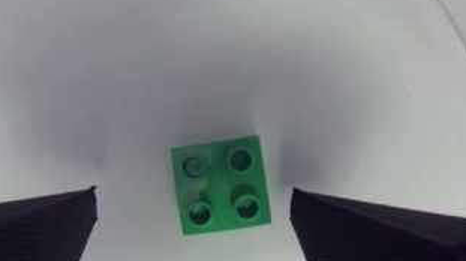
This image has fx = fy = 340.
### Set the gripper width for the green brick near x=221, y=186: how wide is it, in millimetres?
The green brick near x=221, y=186: about 31 millimetres.

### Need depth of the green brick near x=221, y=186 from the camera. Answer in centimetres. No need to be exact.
11 centimetres or so.

